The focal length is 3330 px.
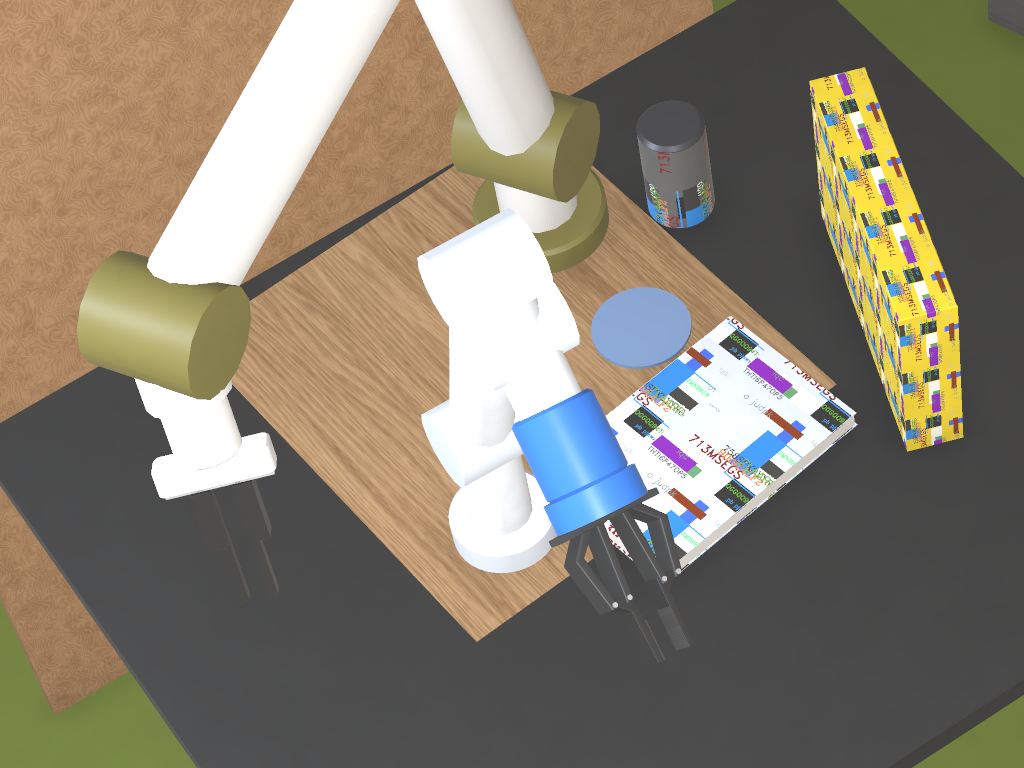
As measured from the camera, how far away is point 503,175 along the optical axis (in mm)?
3159

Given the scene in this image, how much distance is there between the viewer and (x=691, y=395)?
3.11 metres

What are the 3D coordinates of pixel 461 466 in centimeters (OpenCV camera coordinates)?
(-4.4, 7.2, 290.6)

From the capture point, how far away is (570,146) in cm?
314.6

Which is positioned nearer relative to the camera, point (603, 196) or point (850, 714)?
point (850, 714)

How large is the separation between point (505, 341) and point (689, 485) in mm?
420

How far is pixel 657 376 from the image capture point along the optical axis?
3.13 m

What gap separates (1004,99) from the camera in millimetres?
4332

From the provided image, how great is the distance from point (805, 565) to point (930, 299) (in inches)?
10.74

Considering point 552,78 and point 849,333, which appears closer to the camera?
point 849,333

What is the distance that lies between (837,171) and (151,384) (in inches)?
27.01

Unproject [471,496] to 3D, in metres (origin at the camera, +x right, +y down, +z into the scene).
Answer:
(-0.036, 0.101, 2.992)

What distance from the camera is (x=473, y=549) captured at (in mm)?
3025

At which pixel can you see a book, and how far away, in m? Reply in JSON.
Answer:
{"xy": [723, 434], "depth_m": 3.082}

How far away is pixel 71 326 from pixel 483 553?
69.7 centimetres

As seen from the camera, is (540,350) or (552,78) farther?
(552,78)

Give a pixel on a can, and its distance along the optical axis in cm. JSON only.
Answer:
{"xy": [676, 164], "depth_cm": 318.2}

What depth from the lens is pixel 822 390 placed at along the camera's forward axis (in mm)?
3097

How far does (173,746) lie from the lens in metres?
3.90
